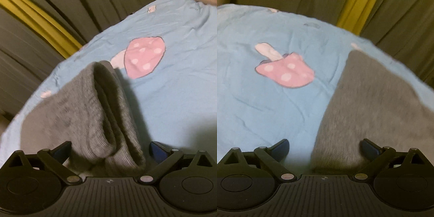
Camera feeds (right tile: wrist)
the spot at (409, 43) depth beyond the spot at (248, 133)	80 cm
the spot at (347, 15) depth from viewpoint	86 cm
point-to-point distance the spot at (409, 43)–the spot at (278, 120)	139 cm
